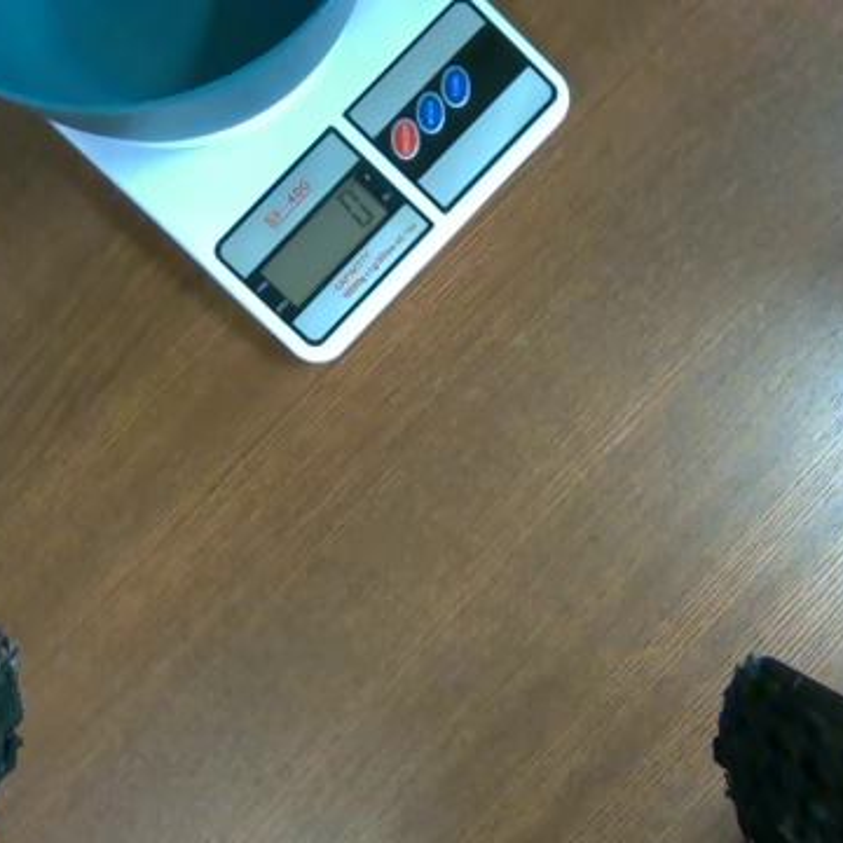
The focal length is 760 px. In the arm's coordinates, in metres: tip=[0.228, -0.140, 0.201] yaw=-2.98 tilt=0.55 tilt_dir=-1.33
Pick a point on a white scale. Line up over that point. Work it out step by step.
White scale: pixel (317, 200)
Where the gripper would land: (404, 554)
Gap right in the picture ≈ -0.036 m
Gap up in the picture ≈ 0.136 m
Picture right, in the arm's axes = (cos(yaw), sin(yaw)) = (cos(-2.98), sin(-2.98)) = (-0.987, -0.161)
Picture up, in the arm's axes = (-sin(yaw), cos(yaw)) = (0.161, -0.987)
Move = gap right × picture right + gap up × picture up = -0.036 × (-0.987, -0.161) + 0.136 × (0.161, -0.987) = (0.057, -0.128) m
Target = tip + move = (0.228, -0.140) + (0.057, -0.128) = (0.285, -0.268) m
Distance to move = √(0.057² + (-0.128)²) = 0.140 m
Already lined up (within 0.02 m)? 0.140 ≥ 0.02, so no
